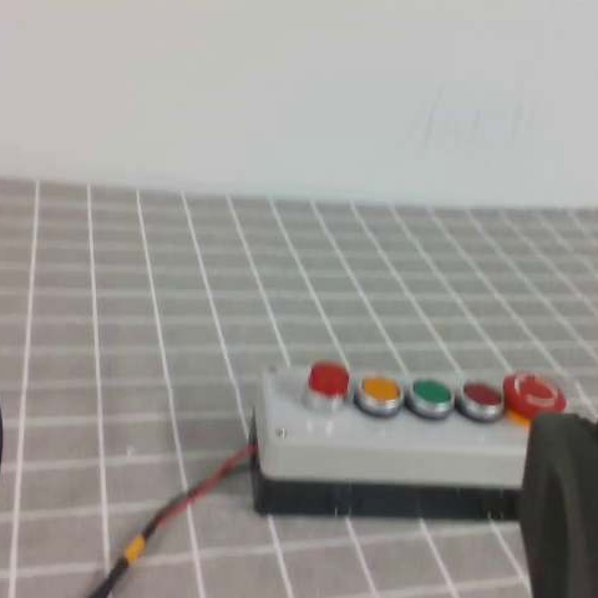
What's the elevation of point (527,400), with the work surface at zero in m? Its height is 0.081 metres.
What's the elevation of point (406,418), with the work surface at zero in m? It's 0.066 metres up.
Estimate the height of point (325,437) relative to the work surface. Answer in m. Its height is 0.064 metres.
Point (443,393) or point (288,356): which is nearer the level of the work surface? It's point (288,356).
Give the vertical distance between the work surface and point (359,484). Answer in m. It's 0.032 metres up.
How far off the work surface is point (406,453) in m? Its height is 0.059 metres.
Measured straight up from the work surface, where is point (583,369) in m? Its height is 0.000 metres.
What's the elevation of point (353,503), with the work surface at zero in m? Its height is 0.016 metres.
